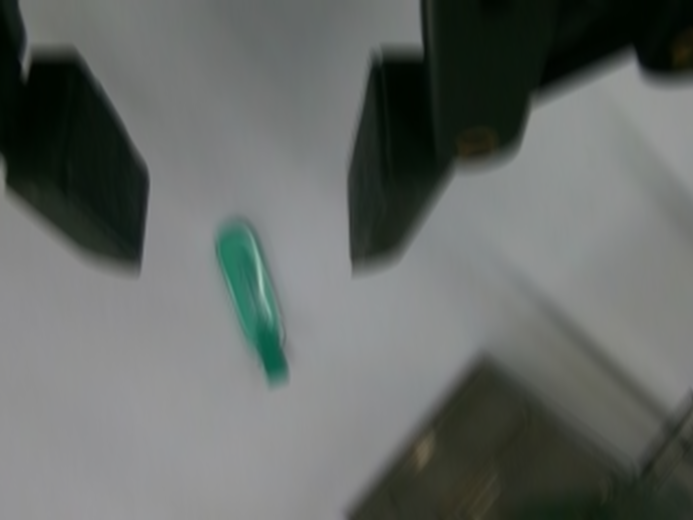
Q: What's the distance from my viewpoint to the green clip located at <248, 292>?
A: Approx. 162 millimetres.
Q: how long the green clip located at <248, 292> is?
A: Approx. 54 millimetres.
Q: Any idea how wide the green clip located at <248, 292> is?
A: Approx. 14 millimetres.
